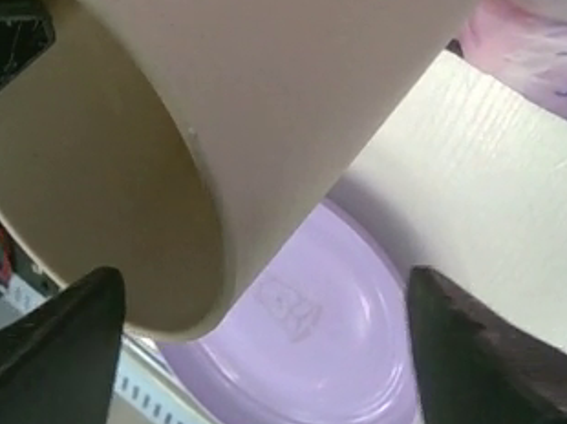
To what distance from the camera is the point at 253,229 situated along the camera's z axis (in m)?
0.120

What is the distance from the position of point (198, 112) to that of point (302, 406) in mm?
372

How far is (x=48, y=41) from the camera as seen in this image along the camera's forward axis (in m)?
0.159

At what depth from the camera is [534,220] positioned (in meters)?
0.325

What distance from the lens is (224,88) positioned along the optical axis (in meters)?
0.113

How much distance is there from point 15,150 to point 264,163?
81 mm

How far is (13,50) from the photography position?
15.2 cm

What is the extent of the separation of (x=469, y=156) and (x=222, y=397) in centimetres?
24.3

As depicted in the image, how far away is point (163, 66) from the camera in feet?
0.344

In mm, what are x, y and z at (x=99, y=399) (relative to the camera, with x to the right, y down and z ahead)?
(-32, 33, 127)

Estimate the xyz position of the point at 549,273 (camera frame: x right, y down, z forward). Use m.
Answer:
(0.123, 0.028, 0.334)

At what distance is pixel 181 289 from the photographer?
157 mm

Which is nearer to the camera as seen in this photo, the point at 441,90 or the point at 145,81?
the point at 145,81

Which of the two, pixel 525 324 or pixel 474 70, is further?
pixel 525 324

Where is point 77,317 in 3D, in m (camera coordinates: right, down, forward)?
(-0.032, 0.016, 0.113)

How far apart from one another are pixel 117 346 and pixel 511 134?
22.5 cm

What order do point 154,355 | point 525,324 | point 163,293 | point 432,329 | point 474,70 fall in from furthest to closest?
point 154,355 > point 525,324 > point 474,70 > point 163,293 > point 432,329

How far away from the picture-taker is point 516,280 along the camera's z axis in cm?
34.5

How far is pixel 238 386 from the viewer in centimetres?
47.4

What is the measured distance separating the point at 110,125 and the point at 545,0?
0.601 feet

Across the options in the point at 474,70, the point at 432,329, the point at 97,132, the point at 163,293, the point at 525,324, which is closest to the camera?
the point at 432,329
